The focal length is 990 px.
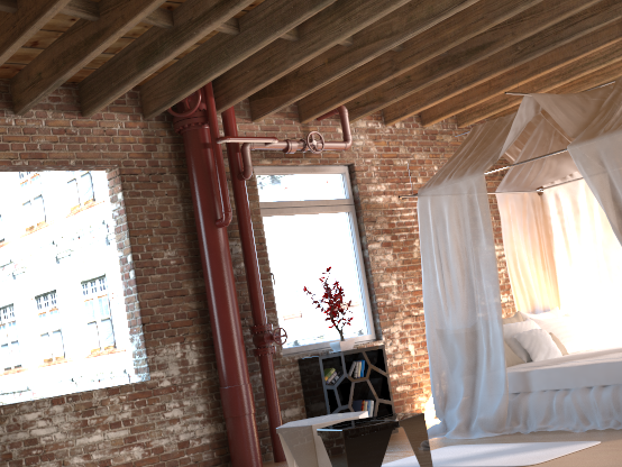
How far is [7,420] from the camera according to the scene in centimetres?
724

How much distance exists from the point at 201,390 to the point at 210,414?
0.23 m

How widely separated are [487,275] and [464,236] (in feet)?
1.37

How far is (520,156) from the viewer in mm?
9095

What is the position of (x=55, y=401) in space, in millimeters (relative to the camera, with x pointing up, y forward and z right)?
(-1282, 7502, -1942)

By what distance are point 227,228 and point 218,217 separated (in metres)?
0.44

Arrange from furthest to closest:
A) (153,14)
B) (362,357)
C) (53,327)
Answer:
1. (53,327)
2. (362,357)
3. (153,14)

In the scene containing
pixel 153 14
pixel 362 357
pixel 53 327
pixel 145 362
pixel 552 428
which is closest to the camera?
pixel 153 14

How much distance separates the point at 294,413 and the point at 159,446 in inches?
57.0

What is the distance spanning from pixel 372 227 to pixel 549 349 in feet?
7.57

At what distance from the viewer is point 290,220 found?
9.48 m

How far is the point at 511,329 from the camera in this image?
8788 millimetres

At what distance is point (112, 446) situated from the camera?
7747 millimetres

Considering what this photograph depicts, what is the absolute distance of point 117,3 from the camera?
6.50 m

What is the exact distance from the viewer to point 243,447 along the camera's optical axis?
8195 millimetres

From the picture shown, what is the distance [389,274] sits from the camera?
33.1 feet

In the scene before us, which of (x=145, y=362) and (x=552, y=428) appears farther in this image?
(x=145, y=362)

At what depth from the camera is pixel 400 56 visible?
8.63m

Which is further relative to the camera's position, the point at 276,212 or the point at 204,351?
the point at 276,212

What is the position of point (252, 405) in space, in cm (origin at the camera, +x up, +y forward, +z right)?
(-145, 829, -49)

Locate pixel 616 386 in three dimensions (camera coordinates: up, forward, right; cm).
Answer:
(-113, 724, 225)

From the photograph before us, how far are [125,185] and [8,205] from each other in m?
27.7

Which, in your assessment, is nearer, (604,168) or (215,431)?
(604,168)
